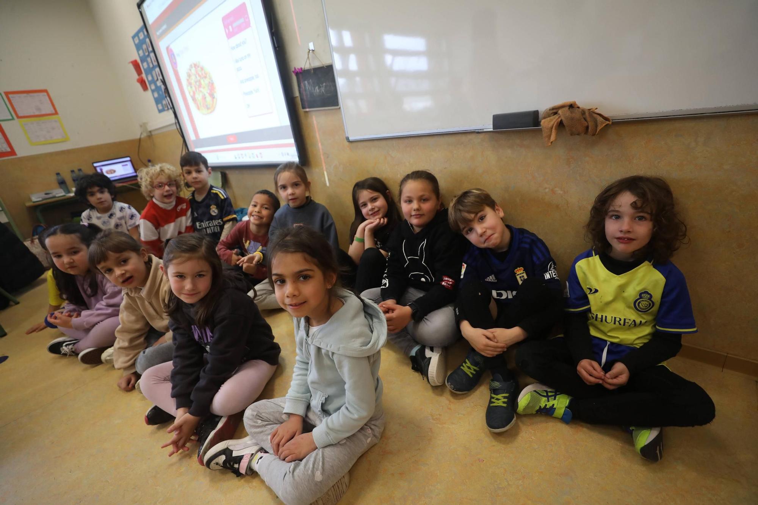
Relative to the camera, is the spot at pixel (101, 349) farther off than the child wearing yellow and blue soccer jersey near (623, 324)? Return JSON.
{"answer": true}
Tell me if the black and green sneaker near (500, 404) is beyond 69 cm from the camera. Return JSON.
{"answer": true}
Is the girl in light blue hoodie near (320, 380) at a shallower depth than the laptop? Return JSON.
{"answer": true}
From the camera, how far is the white sneaker near (232, 455), in cm? Return JSON.
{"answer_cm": 100.0}
Is the spot at pixel (624, 326) nearer than 210 cm to the camera or not? Return JSON.
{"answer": true}
